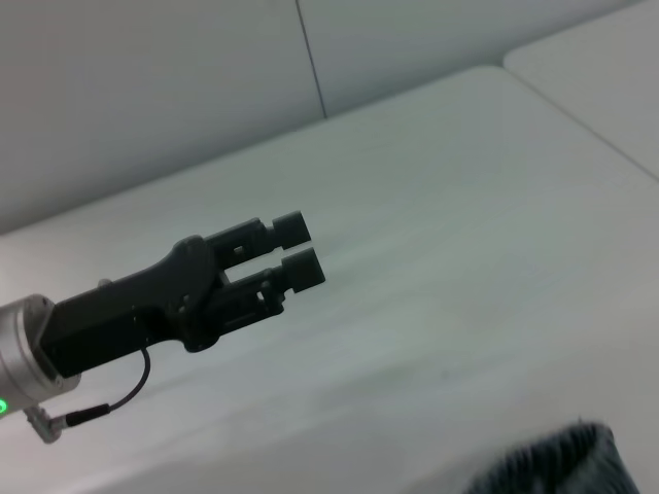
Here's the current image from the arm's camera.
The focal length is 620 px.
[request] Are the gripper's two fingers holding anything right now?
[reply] No, they're empty.
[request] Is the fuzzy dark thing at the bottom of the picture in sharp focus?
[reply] No, it looks blurry.
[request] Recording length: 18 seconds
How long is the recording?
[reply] 18 seconds
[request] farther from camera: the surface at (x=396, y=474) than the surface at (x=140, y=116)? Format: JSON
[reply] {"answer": false}
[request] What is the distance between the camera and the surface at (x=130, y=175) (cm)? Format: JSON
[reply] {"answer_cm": 67.2}
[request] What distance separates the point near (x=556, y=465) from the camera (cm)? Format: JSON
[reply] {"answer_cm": 34.1}
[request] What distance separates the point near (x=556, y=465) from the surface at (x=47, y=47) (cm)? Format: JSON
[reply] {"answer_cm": 52.9}
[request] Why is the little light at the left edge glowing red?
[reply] It's glowing green, not red.
